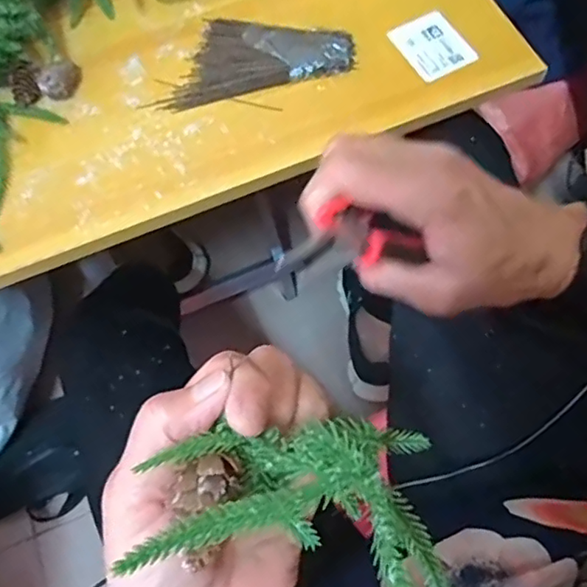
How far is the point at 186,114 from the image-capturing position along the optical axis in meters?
0.45

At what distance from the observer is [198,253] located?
944 mm

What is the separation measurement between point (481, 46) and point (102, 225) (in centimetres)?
33.7

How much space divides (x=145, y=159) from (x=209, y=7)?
0.16 meters

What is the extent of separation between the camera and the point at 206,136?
440 mm

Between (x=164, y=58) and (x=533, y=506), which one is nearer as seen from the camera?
(x=533, y=506)

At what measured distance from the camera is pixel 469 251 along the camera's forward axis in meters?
0.26

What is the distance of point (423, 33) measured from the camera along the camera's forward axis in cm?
47.5

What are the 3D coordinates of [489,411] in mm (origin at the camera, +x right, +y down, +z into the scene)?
(143, 86, 424)

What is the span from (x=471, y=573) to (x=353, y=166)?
0.22m

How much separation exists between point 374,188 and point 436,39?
0.28m

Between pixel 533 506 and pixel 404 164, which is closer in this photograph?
pixel 404 164

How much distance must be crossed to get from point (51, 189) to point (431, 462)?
0.35m

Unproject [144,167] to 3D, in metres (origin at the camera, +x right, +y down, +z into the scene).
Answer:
(-0.108, -0.091, 0.430)

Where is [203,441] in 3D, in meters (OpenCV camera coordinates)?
(-0.028, 0.046, 0.183)

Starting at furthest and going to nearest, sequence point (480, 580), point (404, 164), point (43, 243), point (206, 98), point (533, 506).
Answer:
point (206, 98) → point (43, 243) → point (533, 506) → point (480, 580) → point (404, 164)

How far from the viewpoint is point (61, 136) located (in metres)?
0.45

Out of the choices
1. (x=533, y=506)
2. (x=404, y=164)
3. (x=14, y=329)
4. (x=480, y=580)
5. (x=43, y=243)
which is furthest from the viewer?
(x=14, y=329)

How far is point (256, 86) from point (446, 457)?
0.32m

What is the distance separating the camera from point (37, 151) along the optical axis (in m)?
0.44

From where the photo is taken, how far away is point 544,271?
273 mm

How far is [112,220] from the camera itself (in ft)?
1.35

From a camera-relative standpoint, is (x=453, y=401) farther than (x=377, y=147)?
Yes
